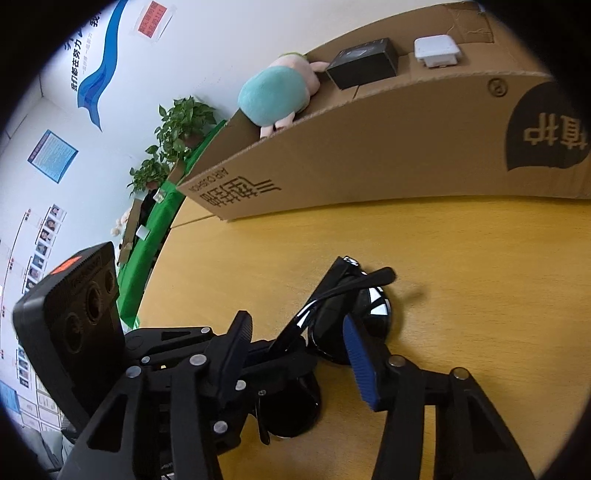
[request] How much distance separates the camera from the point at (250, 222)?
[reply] around 11.0 inches
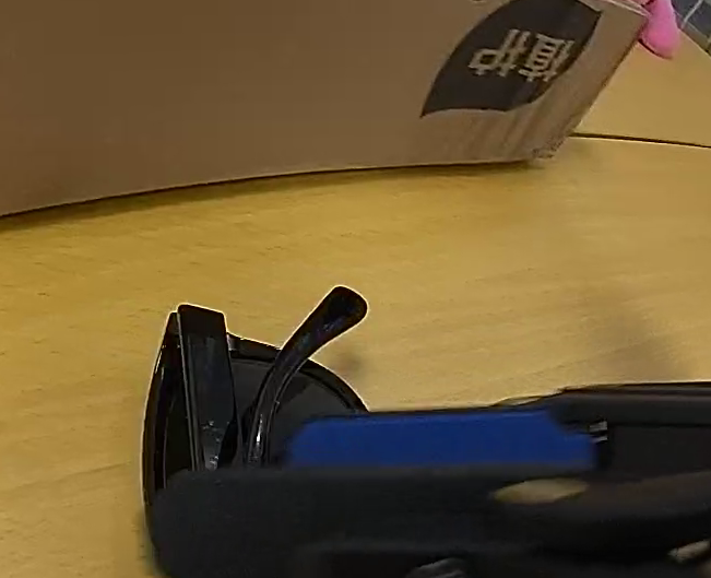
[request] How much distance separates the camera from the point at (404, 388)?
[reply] around 7.1 inches
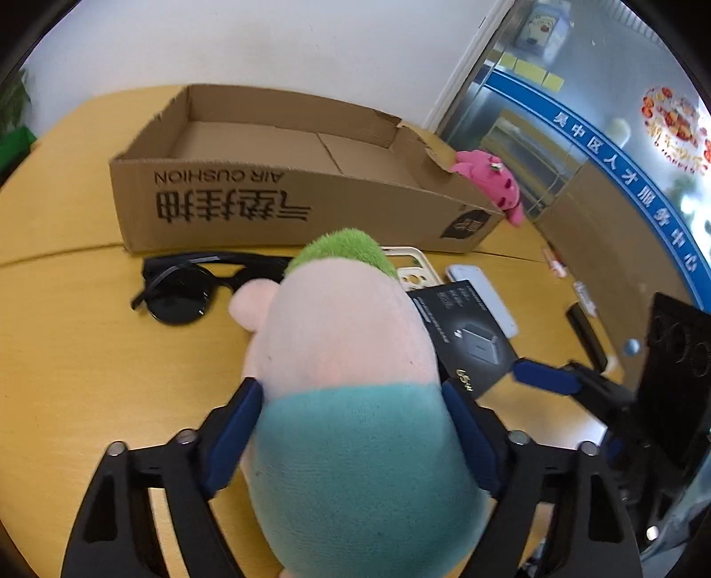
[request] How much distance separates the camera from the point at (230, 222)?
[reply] around 7.8 inches
